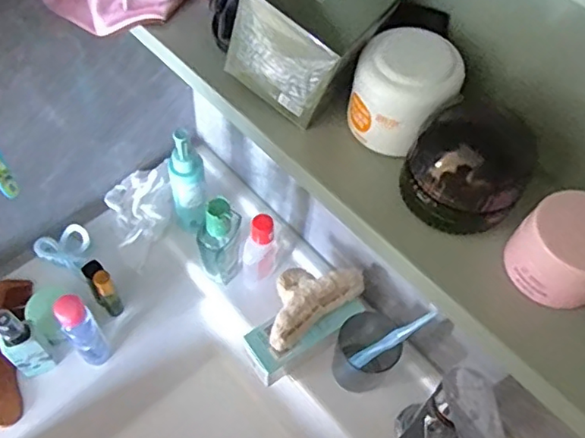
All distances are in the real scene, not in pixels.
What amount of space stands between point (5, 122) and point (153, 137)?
20.2cm

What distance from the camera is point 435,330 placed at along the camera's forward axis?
619mm

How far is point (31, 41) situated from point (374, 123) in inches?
13.06

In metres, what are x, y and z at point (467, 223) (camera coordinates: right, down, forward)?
(0.095, 0.003, 0.328)

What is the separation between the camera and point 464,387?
0.49 m

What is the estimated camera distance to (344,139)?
376 millimetres

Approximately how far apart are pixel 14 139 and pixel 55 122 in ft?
0.14

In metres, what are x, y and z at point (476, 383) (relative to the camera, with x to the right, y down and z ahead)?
(0.151, 0.136, 0.491)

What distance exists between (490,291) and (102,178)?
498 mm

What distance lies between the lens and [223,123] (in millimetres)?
710

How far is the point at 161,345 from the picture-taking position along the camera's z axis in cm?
65.0

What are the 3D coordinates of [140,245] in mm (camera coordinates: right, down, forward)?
(-183, 32, 686)

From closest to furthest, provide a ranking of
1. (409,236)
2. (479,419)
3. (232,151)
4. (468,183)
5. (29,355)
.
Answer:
(468,183) < (409,236) < (479,419) < (29,355) < (232,151)

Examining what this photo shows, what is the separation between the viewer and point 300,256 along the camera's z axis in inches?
27.89

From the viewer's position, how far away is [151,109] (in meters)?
0.68

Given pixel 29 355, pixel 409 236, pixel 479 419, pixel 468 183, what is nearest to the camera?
pixel 468 183

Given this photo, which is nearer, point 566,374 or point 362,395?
point 566,374

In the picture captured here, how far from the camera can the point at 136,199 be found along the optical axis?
0.71 m

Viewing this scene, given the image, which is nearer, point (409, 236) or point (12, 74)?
point (409, 236)

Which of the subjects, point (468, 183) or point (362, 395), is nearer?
point (468, 183)

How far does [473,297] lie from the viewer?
14.10 inches

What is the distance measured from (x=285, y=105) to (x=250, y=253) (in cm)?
28.2

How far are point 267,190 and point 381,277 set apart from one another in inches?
7.06
